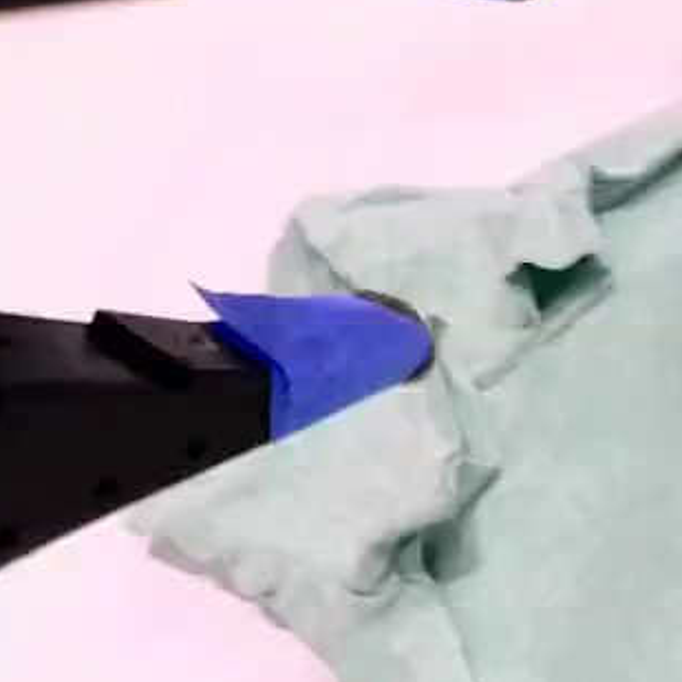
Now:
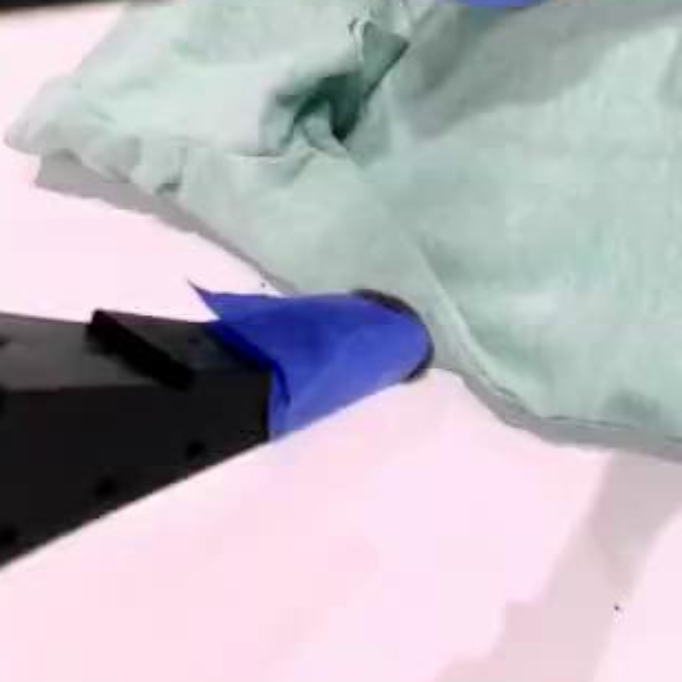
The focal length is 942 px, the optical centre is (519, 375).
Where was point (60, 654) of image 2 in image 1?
out of view
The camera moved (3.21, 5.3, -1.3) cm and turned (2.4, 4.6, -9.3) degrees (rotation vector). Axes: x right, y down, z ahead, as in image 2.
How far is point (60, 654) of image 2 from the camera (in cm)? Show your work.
In image 1: out of view, so can't triangulate
Depth by eye: about 21.2 cm
